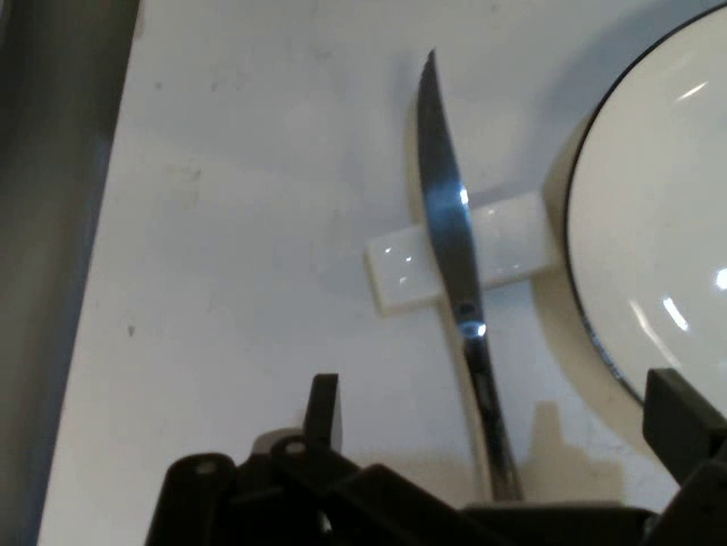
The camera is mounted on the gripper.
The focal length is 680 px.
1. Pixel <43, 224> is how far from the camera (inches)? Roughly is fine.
approx. 13 inches
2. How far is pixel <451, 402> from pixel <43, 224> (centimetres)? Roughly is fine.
approx. 21 centimetres
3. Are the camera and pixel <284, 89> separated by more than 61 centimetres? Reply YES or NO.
NO
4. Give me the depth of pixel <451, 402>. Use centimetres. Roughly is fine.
approx. 28 centimetres
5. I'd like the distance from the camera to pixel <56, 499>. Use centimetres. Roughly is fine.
approx. 30 centimetres
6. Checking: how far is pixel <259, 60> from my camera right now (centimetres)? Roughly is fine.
approx. 32 centimetres
